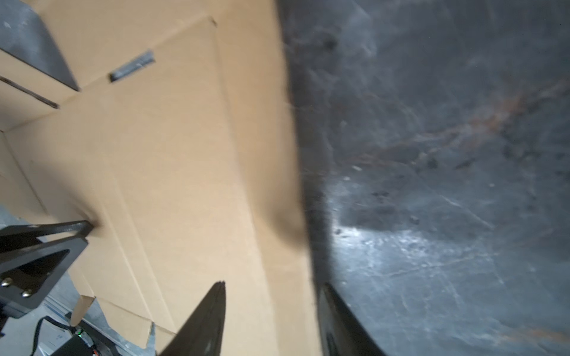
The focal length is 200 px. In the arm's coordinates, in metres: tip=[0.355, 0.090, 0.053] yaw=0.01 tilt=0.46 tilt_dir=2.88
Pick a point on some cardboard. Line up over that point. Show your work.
Cardboard: at (163, 153)
Where the gripper would land: (298, 239)
Gap right in the image ~ -0.104 m
Gap up in the image ~ 0.045 m
Image right, in the arm's axes = (cos(yaw), sin(yaw)) = (cos(0.01), sin(0.01)) = (1.000, 0.010)
Image up, in the arm's axes = (-sin(yaw), cos(yaw)) = (-0.010, 1.000)
Move = gap right * image right + gap up * image up = -0.104 * (1.000, 0.010) + 0.045 * (-0.010, 1.000) = (-0.104, 0.044) m
New position = tip + move = (0.355, 0.090) + (-0.104, 0.044) = (0.251, 0.134) m
Distance to move = sqrt((-0.104)**2 + 0.044**2) = 0.113 m
Lined up already (within 0.02 m)? 0.113 >= 0.02, so no
